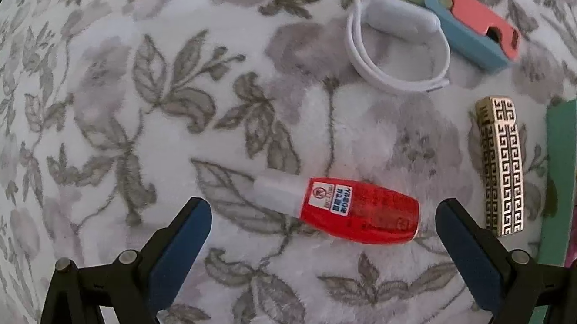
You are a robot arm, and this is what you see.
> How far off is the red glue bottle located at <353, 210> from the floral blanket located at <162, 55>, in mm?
140 mm
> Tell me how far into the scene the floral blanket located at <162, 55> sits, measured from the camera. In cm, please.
14 cm
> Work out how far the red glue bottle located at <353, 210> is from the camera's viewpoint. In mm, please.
107 mm
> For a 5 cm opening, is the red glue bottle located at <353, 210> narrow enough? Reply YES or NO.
YES
